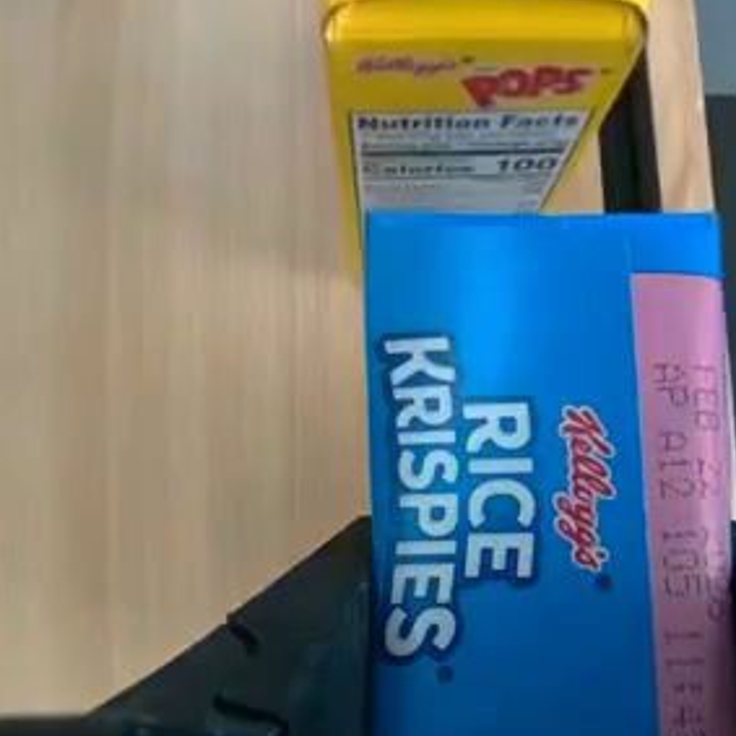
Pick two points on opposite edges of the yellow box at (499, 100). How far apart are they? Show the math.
Physical span ≈ 4.1 cm
Endpoints: (331, 100), (612, 100)
Apparent span = 612 − 331 = 281 px
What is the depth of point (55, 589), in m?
0.209
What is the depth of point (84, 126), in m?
0.220
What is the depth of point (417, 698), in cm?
8.3
